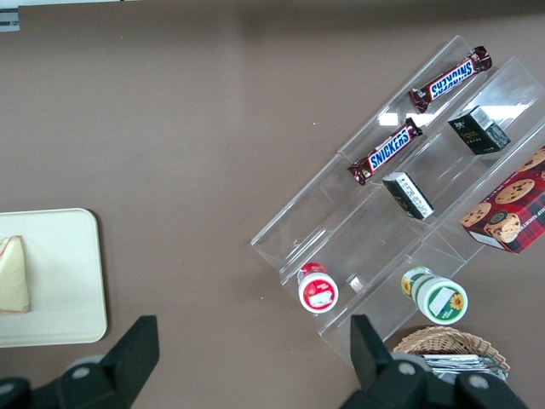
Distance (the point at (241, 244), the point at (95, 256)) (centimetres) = 26.6
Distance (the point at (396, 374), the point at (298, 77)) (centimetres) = 57.8
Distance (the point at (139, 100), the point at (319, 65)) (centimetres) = 32.9
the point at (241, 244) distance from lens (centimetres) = 62.7
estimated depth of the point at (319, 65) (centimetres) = 60.6
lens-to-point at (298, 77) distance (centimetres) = 60.6
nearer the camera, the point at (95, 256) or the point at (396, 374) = point at (396, 374)
